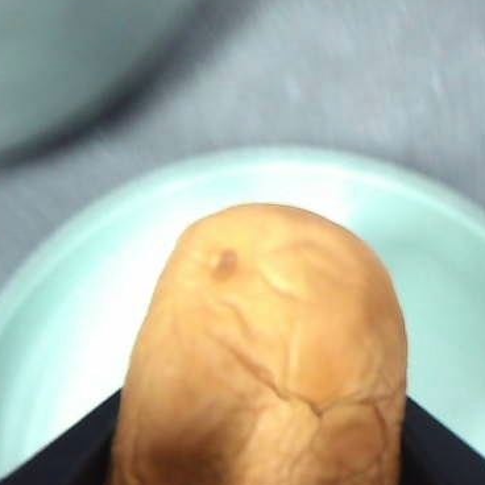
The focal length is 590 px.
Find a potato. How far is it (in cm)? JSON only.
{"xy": [256, 452], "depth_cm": 8.7}
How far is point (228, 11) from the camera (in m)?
0.249
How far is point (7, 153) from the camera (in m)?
0.219
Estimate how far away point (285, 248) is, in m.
0.104
